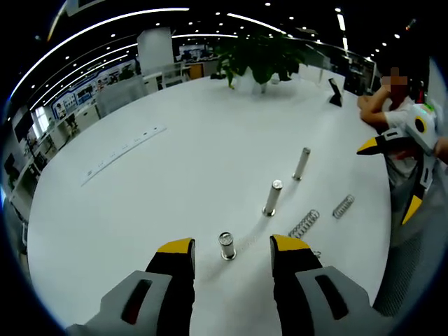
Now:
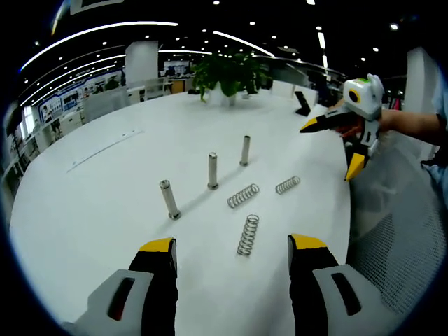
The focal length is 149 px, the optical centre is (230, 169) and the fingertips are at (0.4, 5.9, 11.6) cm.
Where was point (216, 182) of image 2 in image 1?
[273, 208]
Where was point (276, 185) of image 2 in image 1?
[334, 209]
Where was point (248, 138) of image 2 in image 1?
[307, 152]
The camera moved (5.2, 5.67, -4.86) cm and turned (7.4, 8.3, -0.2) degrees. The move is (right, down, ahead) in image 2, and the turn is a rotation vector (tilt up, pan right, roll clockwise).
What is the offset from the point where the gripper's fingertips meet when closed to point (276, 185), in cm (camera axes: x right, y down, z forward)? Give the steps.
Same point in image 1: (334, 209)
Lens distortion: too large to triangulate
Estimated depth ≈ 23.7 cm
Right of the camera ≈ 7.7 cm
Down from the camera ≈ 2.6 cm
Offset = (right, down, depth) − fingertips = (7.7, 2.6, 23.7) − (0.4, 5.9, 11.6) = (7.3, -3.3, 12.1) cm
Is that point where the fingertips would close? no
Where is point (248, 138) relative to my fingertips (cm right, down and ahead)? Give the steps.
Same point in image 1: (307, 152)
Lens distortion: too large to triangulate
Estimated depth ≈ 25.6 cm
Right of the camera ≈ 3.2 cm
Down from the camera ≈ -5.5 cm
Offset = (right, down, depth) − fingertips = (3.2, -5.5, 25.6) − (0.4, 5.9, 11.6) = (2.8, -11.4, 14.0) cm
Is that point where the fingertips would close? no
